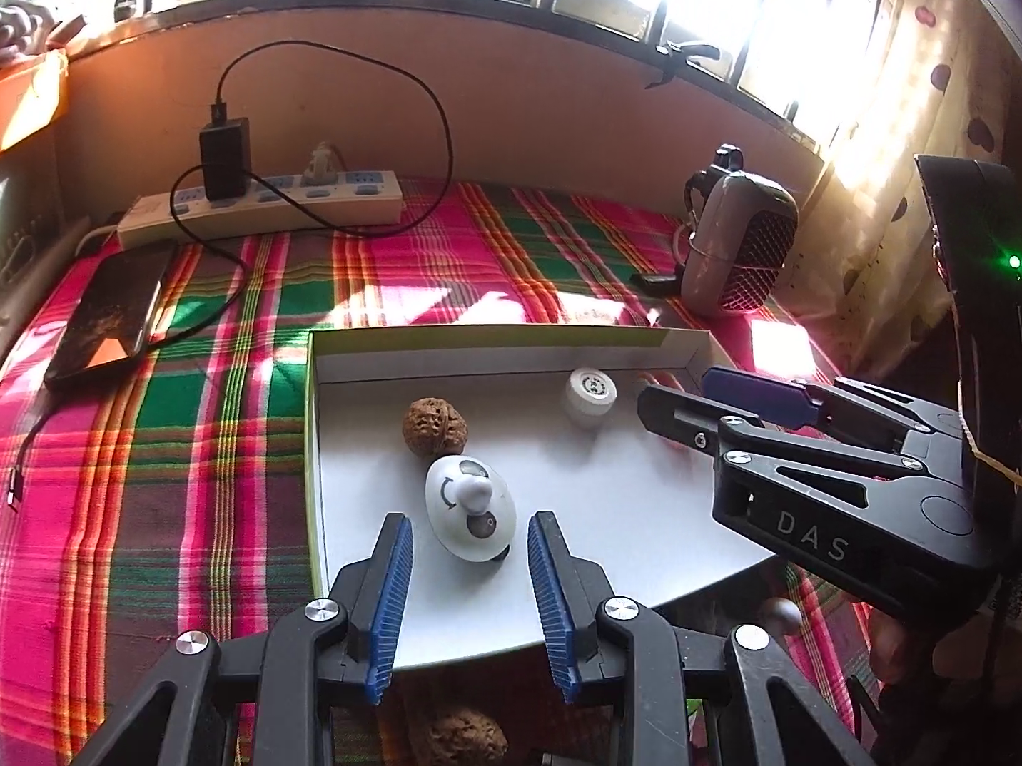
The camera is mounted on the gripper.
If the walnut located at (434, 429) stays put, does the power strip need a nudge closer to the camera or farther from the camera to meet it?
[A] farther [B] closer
B
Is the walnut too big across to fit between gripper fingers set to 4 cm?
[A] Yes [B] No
B
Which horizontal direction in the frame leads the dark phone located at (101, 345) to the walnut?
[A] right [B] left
A
